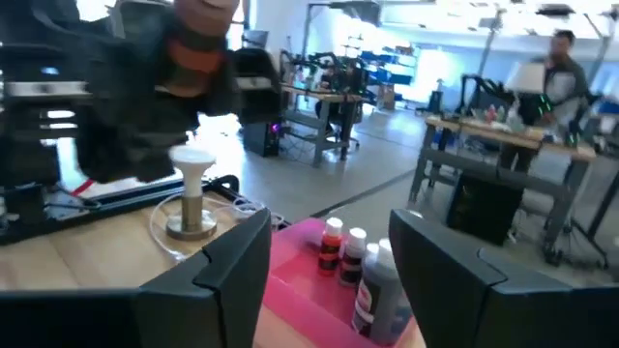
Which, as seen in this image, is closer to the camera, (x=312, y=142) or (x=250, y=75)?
(x=250, y=75)

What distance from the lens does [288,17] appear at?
4506 millimetres

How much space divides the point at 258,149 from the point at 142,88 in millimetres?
3703

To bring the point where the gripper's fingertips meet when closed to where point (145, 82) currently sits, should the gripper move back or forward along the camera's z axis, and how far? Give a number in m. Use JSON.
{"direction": "forward", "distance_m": 0.072}

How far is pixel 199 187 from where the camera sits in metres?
0.606

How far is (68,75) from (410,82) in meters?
5.558

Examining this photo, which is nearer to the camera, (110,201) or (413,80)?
(110,201)

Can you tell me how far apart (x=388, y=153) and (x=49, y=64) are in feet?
15.148

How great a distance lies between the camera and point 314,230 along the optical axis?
0.615m

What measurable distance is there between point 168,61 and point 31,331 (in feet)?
0.527

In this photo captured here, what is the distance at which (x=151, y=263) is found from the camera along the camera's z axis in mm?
526

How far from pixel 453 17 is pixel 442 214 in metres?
3.437

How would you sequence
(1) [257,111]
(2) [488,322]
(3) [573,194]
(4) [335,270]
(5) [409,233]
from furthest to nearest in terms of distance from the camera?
(3) [573,194] → (4) [335,270] → (1) [257,111] → (5) [409,233] → (2) [488,322]

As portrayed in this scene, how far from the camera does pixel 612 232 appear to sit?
107.56 inches

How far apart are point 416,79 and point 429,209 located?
2969 mm

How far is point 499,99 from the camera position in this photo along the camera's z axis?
9.175ft

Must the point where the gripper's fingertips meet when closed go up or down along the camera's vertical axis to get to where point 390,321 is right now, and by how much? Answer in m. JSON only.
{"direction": "down", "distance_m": 0.170}

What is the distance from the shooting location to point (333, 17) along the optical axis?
4642mm

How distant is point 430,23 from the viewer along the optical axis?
4.943m

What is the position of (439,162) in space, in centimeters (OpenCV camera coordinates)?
(118.4, -7.2, 282.0)

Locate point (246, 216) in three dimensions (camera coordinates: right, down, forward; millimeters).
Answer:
(-133, 98, 682)

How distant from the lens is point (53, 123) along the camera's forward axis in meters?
0.198

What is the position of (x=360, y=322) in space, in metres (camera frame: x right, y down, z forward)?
(0.066, 0.191, 0.396)

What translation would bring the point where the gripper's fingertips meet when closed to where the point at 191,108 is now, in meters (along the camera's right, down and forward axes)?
(-0.099, -0.066, 0.129)

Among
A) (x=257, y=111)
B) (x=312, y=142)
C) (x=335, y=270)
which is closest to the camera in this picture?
(x=257, y=111)

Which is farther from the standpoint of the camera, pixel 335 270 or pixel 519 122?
pixel 519 122

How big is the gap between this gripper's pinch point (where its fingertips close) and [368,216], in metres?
2.679
